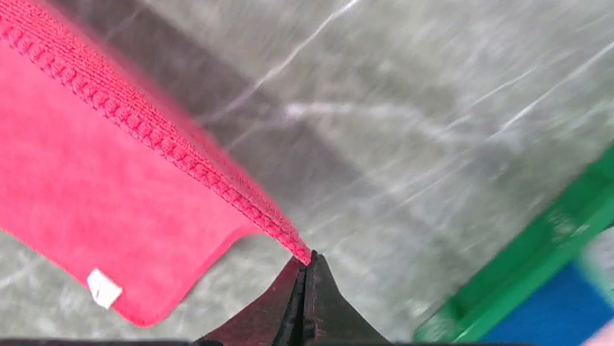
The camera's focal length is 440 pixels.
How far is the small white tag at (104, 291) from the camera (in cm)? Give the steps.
Physical span ~ 2.5 cm
Endpoints: (87, 278), (114, 300)
Apparent span = sqrt((114 - 87)**2 + (300 - 278)**2) = 35 px
Distance = focal length * physical span / apparent span = 440 * 2.5 / 35 = 31.4 cm
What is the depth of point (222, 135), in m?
0.29
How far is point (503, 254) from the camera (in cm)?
30.4
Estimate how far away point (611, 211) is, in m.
0.23
